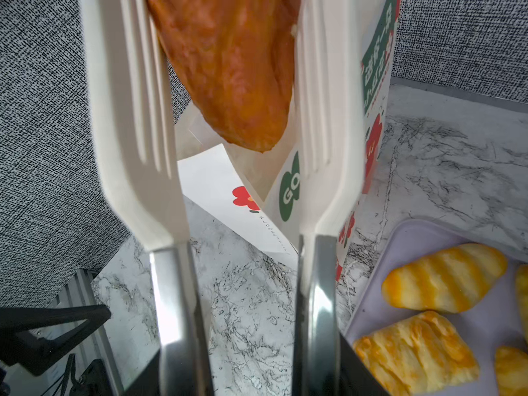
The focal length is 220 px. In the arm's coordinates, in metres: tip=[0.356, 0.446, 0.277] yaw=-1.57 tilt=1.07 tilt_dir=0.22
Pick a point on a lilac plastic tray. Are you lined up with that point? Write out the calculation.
Lilac plastic tray: at (489, 325)
Going straight down, the gripper lands at: (254, 316)
Offset right in the picture: about 0.175 m
Offset up in the picture: about 0.003 m
Picture right, in the arm's axes = (cos(yaw), sin(yaw)) = (cos(-1.57), sin(-1.57)) = (0.001, -1.000)
Picture up, in the arm's axes = (-sin(yaw), cos(yaw)) = (1.000, 0.001)
Move = offset right * picture right + offset up * picture up = 0.175 * (0.001, -1.000) + 0.003 * (1.000, 0.001) = (0.003, -0.175) m
Target = tip + move = (0.356, 0.446) + (0.003, -0.175) = (0.359, 0.271) m
Length of the move = sqrt(0.003^2 + (-0.175)^2) = 0.175 m
Lined up (within 0.02 m)? 0.175 >= 0.02, so no
